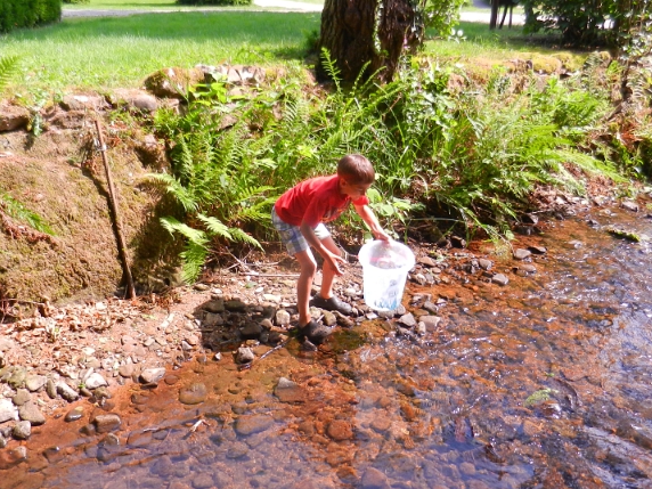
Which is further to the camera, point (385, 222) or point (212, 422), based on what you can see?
point (385, 222)

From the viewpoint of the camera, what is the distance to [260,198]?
4.64 m

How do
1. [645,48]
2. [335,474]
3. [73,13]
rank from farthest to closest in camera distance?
[73,13] > [645,48] > [335,474]

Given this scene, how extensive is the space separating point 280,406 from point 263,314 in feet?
3.03

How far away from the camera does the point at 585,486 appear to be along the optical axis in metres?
2.85

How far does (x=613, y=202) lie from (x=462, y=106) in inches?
91.3

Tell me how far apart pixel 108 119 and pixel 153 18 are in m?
6.58

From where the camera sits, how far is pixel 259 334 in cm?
401

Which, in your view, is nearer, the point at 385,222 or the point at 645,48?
the point at 385,222

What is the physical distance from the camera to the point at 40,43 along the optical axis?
6581 mm

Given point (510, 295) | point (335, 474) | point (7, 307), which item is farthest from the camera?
point (510, 295)

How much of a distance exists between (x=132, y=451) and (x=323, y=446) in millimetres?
993

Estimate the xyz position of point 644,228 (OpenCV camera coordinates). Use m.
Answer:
(3.27, -0.17, 5.96)

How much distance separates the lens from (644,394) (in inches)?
136

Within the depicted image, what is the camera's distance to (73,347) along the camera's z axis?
3.65 metres

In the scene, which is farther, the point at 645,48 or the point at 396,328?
the point at 645,48

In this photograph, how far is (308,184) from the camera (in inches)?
148

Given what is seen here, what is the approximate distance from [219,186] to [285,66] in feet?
6.39

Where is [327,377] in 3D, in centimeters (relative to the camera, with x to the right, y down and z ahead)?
(1, 84, 365)

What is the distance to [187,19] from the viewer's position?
9823 mm

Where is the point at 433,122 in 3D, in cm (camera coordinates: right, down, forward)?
(105, -119, 563)

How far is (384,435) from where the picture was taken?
319cm

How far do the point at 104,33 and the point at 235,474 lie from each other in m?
6.70
